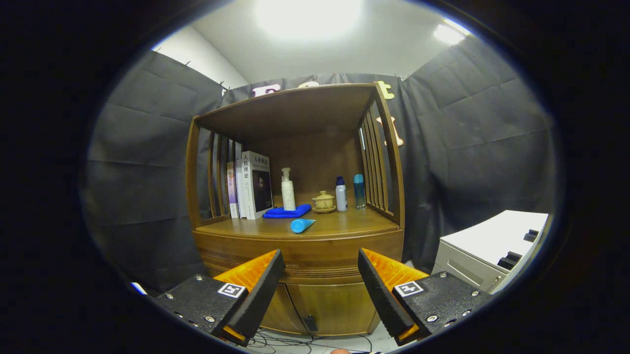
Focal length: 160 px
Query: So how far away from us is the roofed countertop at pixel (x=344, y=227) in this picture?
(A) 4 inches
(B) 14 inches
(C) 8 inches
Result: B
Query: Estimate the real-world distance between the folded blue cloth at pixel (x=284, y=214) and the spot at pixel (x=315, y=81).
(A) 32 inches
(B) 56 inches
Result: B
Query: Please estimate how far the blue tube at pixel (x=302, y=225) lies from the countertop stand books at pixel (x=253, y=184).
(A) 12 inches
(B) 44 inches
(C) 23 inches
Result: A
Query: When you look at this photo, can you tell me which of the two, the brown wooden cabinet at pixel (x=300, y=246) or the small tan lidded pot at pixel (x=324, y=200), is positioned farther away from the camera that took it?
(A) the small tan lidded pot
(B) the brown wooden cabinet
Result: A
